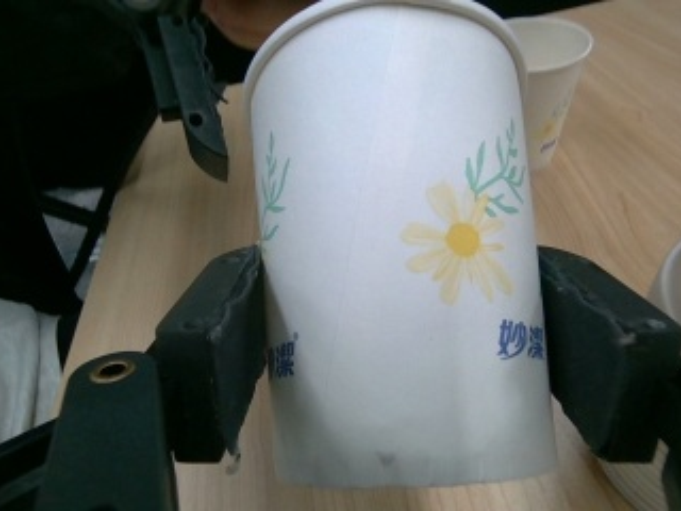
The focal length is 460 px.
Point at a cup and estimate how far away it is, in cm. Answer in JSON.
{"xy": [399, 245], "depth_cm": 6.8}
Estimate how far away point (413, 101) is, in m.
0.07
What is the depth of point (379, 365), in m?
0.07
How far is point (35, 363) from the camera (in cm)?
29.6
